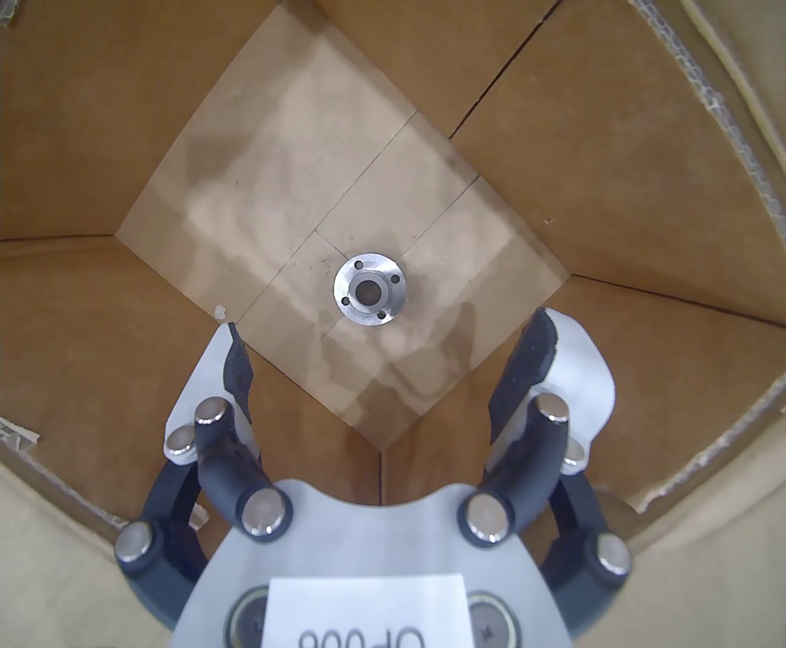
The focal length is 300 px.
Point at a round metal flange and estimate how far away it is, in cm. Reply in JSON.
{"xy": [369, 286], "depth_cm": 21.4}
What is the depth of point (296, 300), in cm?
23.6
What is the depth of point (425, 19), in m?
0.118
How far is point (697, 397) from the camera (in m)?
0.106
